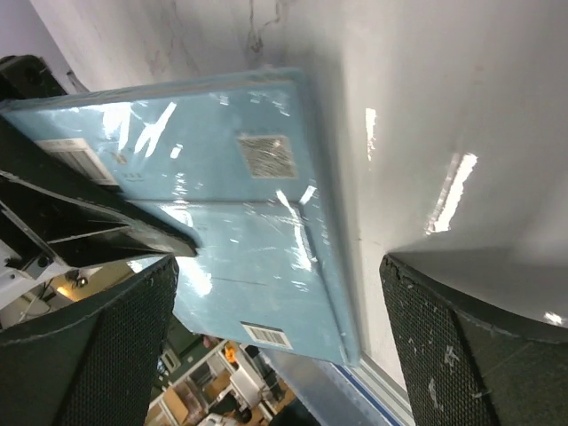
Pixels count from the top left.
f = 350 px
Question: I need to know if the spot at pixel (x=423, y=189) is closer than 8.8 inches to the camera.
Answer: Yes.

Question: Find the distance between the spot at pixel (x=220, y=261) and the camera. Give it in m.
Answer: 0.185 meters.

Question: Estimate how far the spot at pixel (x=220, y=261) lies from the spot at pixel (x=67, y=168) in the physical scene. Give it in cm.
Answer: 8.6 centimeters.

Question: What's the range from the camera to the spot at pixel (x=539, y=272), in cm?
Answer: 9.2 centimeters.

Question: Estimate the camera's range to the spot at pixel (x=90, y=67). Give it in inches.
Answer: 16.2 inches.

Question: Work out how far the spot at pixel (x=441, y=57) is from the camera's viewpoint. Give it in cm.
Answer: 7.8 centimeters.

